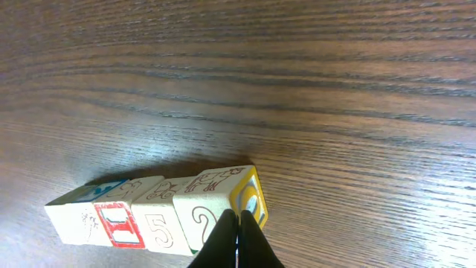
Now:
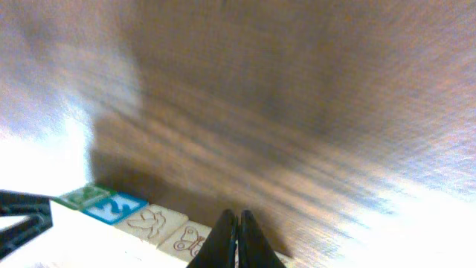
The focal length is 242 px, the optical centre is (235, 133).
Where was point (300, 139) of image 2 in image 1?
[247, 49]
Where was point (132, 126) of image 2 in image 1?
[102, 108]
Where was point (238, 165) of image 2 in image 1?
[202, 103]
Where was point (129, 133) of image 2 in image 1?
[102, 117]
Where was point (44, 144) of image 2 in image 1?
[39, 162]
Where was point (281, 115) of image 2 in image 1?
[222, 33]
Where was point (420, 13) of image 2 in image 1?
out of view
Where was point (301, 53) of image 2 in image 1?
out of view
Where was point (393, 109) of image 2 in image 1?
out of view
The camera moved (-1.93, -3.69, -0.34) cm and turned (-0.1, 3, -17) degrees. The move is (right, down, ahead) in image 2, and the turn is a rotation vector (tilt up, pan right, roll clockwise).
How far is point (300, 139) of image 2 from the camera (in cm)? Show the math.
In image 1: (247, 49)
Lens distortion: small
Corrected for the turn = (247, 49) rotated by (0.1, -3, 17) degrees = (259, 54)
Parallax in y = 54 - 139 = -85 px
Pixels from centre = 54 - 133 = -79 px
Depth = (focal length * move down - pixels from centre * move ahead) / parallax = (242 * (-3.69) - (-79) * (-0.34)) / (-85) = (-892.98 - 26.86) / (-85) = -919.84 / (-85) = 10.8 cm
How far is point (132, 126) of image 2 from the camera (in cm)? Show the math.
In image 1: (102, 108)
Lens distortion: small
Corrected for the turn = (102, 108) rotated by (0.1, -3, 17) degrees = (99, 66)
Parallax in y = 66 - 126 = -60 px
Pixels from centre = 66 - 133 = -67 px
Depth = (focal length * move down - pixels from centre * move ahead) / parallax = (242 * (-3.69) - (-67) * (-0.34)) / (-60) = (-892.98 - 22.78) / (-60) = -915.76 / (-60) = 15.3 cm
